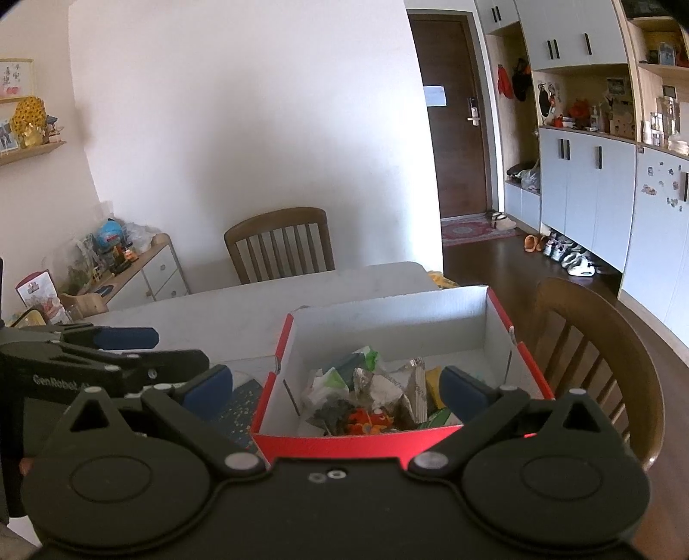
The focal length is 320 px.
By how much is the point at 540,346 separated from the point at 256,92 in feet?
4.006

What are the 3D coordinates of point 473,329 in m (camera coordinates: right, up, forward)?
(0.175, -0.044, 0.400)

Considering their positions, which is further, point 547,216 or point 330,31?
point 547,216

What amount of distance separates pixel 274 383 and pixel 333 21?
1.271 m

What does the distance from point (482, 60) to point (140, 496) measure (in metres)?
2.915

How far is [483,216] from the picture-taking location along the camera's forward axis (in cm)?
263.1

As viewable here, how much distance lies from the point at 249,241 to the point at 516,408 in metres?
1.241

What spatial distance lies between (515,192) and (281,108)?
2054 mm

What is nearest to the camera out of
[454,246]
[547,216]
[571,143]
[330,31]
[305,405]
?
[305,405]

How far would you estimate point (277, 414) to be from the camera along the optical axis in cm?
30.5

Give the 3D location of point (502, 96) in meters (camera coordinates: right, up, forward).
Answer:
(1.314, 1.630, 2.017)

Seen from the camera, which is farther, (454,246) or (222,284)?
(454,246)

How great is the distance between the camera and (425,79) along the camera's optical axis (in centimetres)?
216.5

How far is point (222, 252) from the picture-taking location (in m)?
1.317

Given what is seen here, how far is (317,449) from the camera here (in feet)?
0.758

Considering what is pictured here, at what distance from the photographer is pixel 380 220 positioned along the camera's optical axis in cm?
129.7

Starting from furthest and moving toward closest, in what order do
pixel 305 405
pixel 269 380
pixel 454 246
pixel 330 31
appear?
pixel 454 246 > pixel 330 31 > pixel 305 405 > pixel 269 380

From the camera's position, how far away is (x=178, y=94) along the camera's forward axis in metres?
0.966

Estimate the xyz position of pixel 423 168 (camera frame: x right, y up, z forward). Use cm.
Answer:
(32.8, 51.0, 119.1)

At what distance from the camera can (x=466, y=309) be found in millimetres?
389

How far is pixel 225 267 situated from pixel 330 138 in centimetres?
70.9

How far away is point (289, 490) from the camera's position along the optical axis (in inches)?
1.93

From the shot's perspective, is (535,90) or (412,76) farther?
(535,90)
